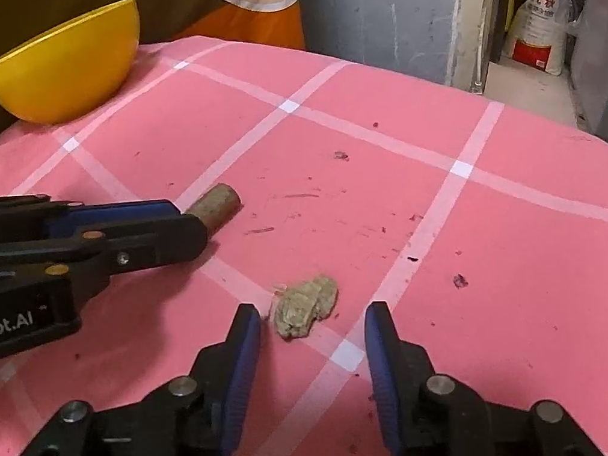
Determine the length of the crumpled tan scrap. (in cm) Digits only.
2.5
